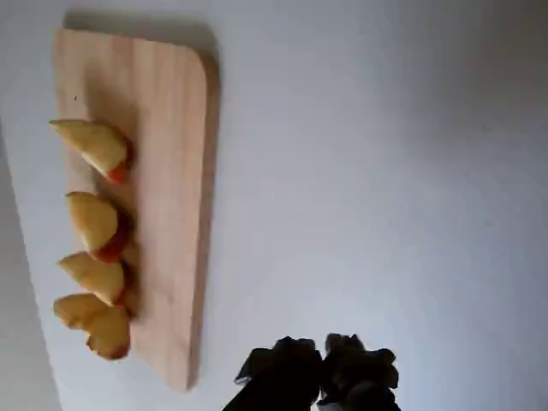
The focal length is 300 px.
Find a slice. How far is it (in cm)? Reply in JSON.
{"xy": [101, 145], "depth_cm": 16.1}
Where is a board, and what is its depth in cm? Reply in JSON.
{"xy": [155, 90], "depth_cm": 14.0}
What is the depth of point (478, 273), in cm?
8.7
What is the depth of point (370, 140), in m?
0.095
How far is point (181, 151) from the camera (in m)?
0.141
